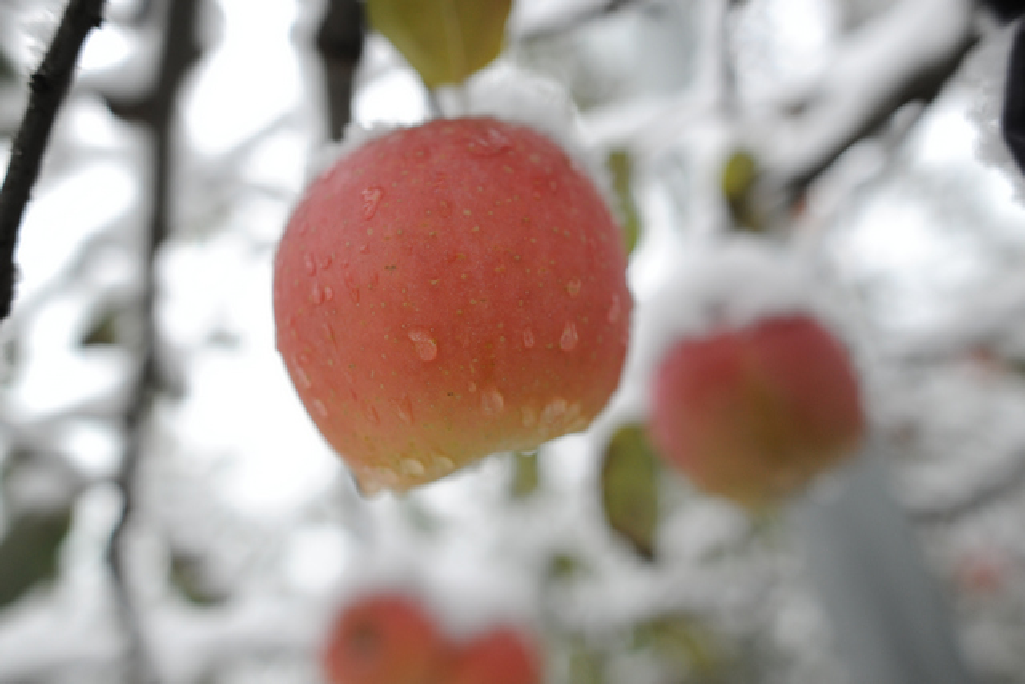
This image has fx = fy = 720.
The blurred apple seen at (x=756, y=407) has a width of 8 cm.
